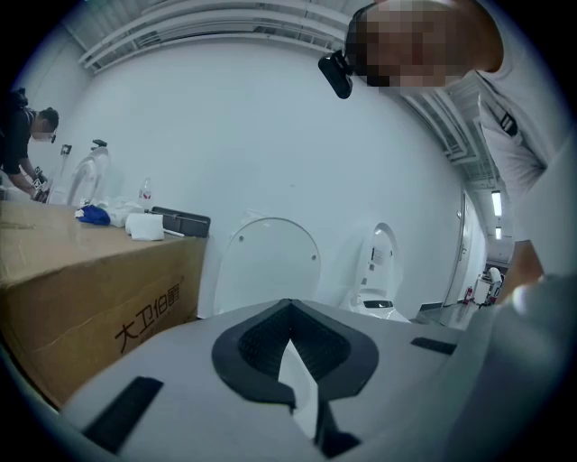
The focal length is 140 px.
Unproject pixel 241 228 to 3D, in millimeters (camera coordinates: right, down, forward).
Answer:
(-171, -7, 464)

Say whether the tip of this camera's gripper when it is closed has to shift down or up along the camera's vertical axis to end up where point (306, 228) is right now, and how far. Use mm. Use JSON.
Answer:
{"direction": "up", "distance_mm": 65}

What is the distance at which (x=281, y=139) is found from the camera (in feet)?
2.465

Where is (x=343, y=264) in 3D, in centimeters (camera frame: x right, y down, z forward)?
(35.6, 22.5, 84.7)

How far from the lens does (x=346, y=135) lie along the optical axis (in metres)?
0.827

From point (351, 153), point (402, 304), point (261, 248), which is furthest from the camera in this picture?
point (402, 304)

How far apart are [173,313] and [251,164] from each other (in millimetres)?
829

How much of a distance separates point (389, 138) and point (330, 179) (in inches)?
31.01

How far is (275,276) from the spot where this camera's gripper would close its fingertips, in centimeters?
39.8

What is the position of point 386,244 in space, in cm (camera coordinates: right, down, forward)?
(68.9, 9.5, 85.3)

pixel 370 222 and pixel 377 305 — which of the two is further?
pixel 370 222

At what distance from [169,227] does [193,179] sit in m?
0.345

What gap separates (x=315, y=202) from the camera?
0.799 m

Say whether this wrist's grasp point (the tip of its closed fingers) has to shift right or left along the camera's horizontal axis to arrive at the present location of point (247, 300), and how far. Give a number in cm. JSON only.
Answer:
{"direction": "left", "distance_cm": 16.5}

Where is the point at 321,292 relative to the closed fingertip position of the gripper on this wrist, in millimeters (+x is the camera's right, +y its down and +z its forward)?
(197, 350, 718)

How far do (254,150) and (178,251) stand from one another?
2.187ft

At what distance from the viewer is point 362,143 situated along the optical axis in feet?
2.797

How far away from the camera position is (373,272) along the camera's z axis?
2.542 ft

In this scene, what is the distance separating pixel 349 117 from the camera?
83.0cm

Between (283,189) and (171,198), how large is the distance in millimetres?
675

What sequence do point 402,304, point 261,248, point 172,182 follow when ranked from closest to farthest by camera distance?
point 261,248 → point 172,182 → point 402,304

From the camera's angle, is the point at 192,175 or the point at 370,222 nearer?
the point at 192,175

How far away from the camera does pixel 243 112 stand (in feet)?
2.302

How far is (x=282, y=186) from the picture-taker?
2.499 ft

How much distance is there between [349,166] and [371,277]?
74.8cm

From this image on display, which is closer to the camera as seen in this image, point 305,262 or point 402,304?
point 305,262

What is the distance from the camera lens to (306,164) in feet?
2.566
